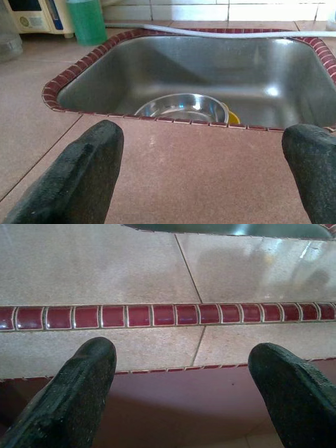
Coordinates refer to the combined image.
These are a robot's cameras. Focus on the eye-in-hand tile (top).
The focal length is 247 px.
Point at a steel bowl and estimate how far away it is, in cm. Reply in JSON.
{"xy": [182, 106], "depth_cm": 48.5}
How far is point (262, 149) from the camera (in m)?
0.229
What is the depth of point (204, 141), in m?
0.243
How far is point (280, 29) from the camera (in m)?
0.530
